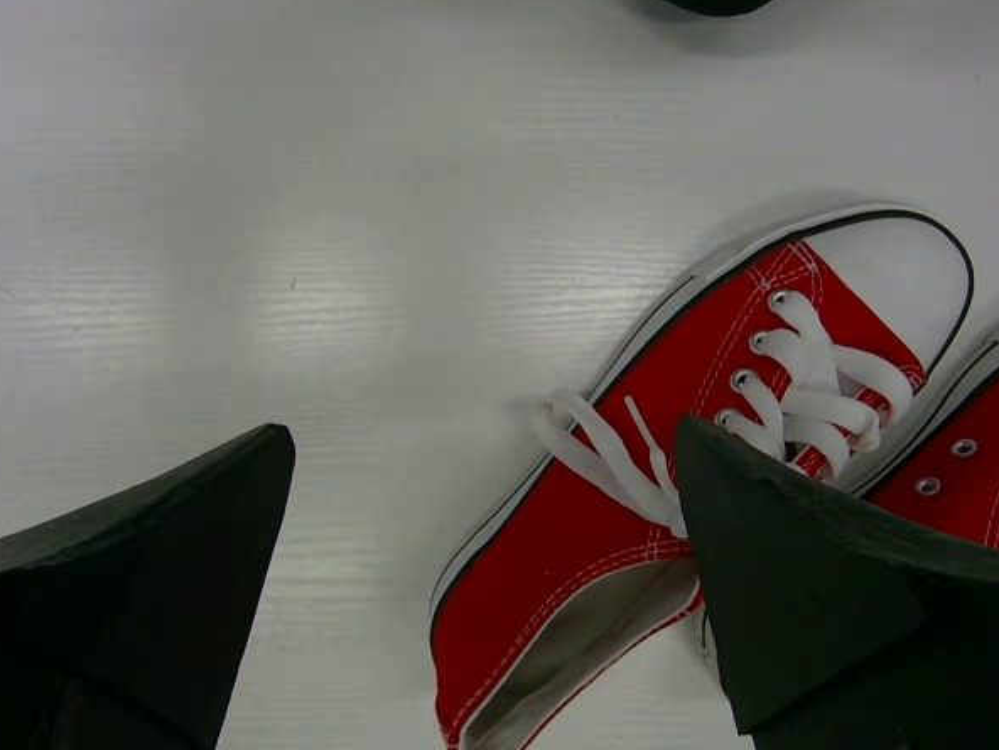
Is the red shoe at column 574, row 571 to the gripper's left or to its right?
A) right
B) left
A) right

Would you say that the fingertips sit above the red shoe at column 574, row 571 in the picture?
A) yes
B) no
A) yes

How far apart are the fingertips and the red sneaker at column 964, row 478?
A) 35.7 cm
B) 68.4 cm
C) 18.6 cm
C) 18.6 cm

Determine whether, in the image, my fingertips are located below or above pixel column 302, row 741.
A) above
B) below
A) above

